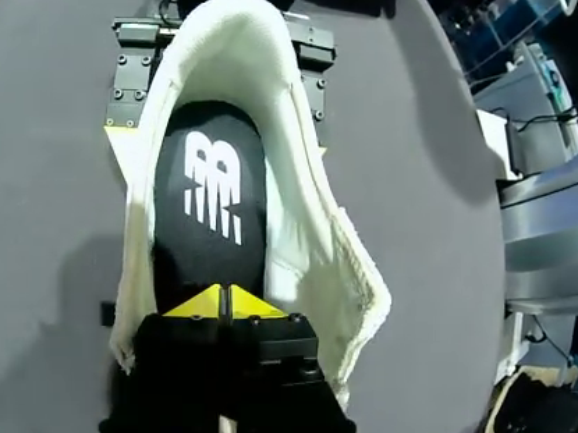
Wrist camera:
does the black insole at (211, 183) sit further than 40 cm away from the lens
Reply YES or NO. NO
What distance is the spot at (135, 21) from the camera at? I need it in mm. 122 mm, roughly.
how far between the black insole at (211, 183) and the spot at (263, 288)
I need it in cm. They're about 6.2 cm apart.
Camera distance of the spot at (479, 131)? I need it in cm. Its depth is about 32.1 cm.
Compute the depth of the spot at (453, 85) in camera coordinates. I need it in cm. The camera is 31.6 cm from the spot at (453, 85).
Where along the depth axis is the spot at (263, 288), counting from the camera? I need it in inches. Its depth is about 5.9 in.
